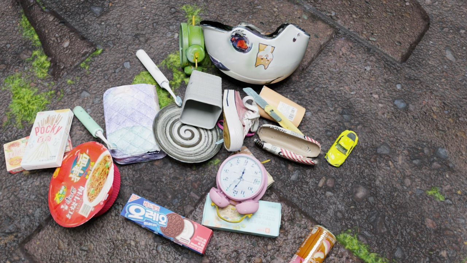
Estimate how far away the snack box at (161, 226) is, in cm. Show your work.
Endpoints: (125, 204), (208, 243)
Actual size: about 20.7 cm
Size in the image = sqrt((208 - 125)^2 + (243 - 204)^2) = 92 px
Focal length: about 330 px
Depth = focal length * actual size / size in the image = 330 * 20.7 / 92 = 74.2 cm
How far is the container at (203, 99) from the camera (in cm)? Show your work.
Endpoints: (210, 74), (196, 126)
Actual size: about 13.6 cm
Size in the image = sqrt((210 - 196)^2 + (126 - 74)^2) = 54 px
Depth = focal length * actual size / size in the image = 330 * 13.6 / 54 = 83.1 cm
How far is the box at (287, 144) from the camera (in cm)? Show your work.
Endpoints: (257, 133), (319, 154)
Actual size: about 16.2 cm
Size in the image = sqrt((319 - 257)^2 + (154 - 133)^2) = 65 px
Depth = focal length * actual size / size in the image = 330 * 16.2 / 65 = 82.2 cm
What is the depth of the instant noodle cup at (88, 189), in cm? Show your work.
Endpoints: (84, 142), (84, 223)
Actual size: about 18.3 cm
Size in the image = 223 - 142 = 81 px
Depth = focal length * actual size / size in the image = 330 * 18.3 / 81 = 74.6 cm
